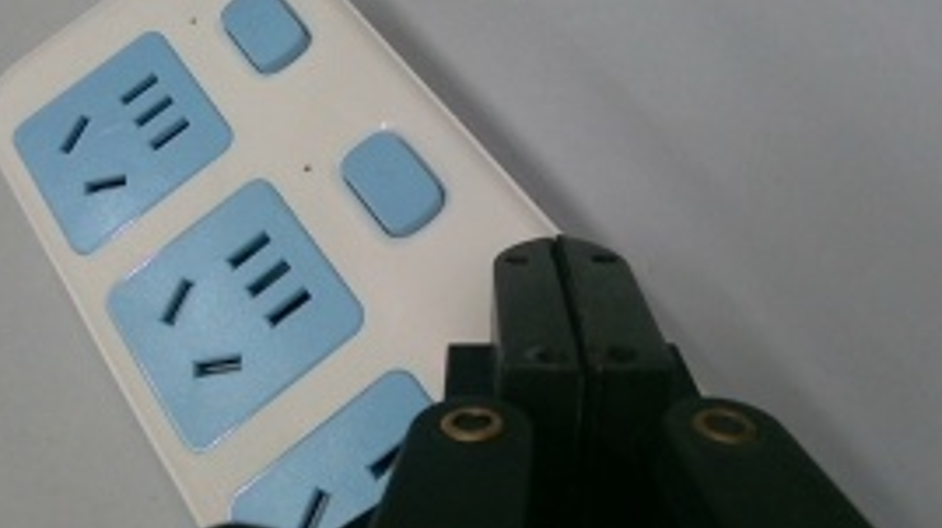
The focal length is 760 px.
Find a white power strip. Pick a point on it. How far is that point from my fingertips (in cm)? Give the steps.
Where the fingertips would meet: pixel (534, 302), depth: about 11.2 cm
White power strip: pixel (271, 208), depth: about 12.5 cm
Forward = object depth - fingertip depth = 12.5 - 11.2 = 1.3 cm
Right of the fingertips: about -4.2 cm
Down from the fingertips: about -1.5 cm
Straight-line distance = sqrt(forward^2 + right^2 + down^2) = sqrt(1.3^2 + (-4.2)^2 + (-1.5)^2) = 4.6 cm
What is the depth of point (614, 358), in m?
0.079
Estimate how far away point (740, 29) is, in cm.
15.3
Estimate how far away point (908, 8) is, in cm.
14.8
